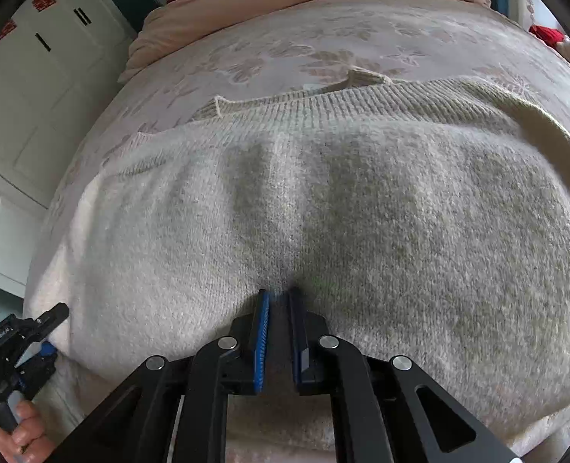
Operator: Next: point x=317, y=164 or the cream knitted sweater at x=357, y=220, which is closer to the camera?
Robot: cream knitted sweater at x=357, y=220
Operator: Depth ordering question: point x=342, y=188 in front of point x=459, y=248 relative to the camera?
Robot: no
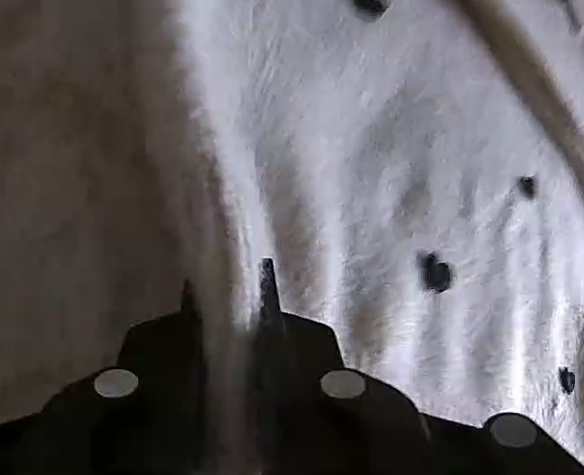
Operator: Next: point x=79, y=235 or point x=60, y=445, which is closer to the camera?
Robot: point x=60, y=445
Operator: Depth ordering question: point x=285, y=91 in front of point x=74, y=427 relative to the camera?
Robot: no
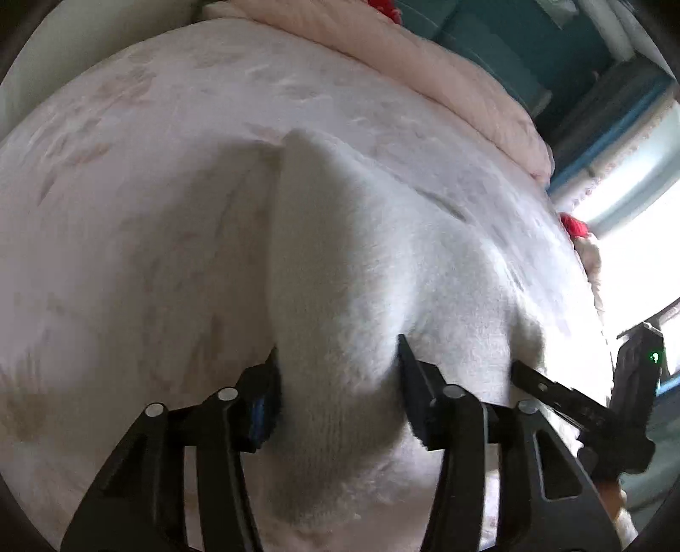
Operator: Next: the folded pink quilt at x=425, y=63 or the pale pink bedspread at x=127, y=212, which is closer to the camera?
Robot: pale pink bedspread
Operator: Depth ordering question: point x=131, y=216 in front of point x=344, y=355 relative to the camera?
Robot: no
